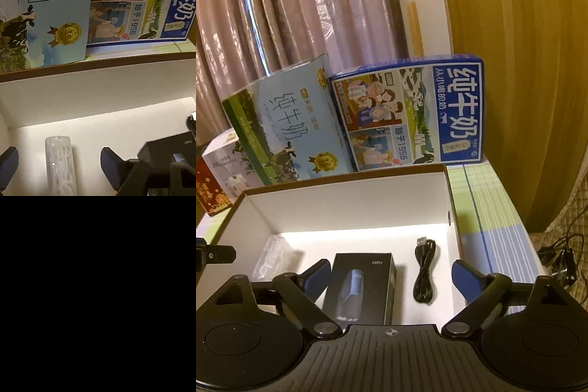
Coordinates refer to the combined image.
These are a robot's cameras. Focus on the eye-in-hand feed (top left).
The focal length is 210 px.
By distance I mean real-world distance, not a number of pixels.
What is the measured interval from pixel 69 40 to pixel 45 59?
5.5cm

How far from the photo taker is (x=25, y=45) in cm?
31.2

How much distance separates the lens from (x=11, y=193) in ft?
0.76

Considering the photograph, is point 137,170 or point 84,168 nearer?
point 137,170

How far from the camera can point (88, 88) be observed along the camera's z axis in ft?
0.87

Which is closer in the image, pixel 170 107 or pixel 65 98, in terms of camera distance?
pixel 65 98

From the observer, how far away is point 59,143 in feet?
0.78

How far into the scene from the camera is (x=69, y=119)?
31.2cm

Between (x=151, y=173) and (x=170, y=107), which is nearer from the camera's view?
(x=151, y=173)

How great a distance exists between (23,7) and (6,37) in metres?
0.06

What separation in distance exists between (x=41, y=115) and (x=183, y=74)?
225mm

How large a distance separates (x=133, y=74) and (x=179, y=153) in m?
0.12

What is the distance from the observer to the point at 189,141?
268 millimetres

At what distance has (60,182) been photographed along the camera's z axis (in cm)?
20.6

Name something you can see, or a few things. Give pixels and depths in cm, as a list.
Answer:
- open white box [92,88]: 26.6 cm

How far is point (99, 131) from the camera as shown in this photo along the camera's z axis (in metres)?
0.31

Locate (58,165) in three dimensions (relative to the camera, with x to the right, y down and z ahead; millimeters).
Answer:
(-42, 75, 217)

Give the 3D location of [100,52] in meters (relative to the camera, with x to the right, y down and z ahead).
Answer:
(0.006, -0.095, 0.422)
